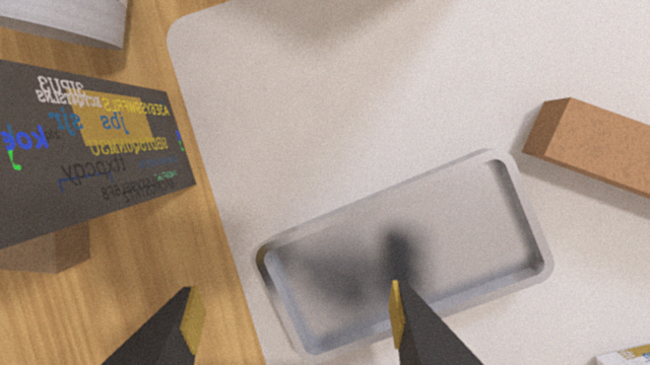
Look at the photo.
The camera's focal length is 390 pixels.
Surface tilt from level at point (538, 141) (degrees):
90°
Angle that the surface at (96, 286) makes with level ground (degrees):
0°
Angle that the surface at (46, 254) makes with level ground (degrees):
0°
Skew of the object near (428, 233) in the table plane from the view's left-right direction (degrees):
24°
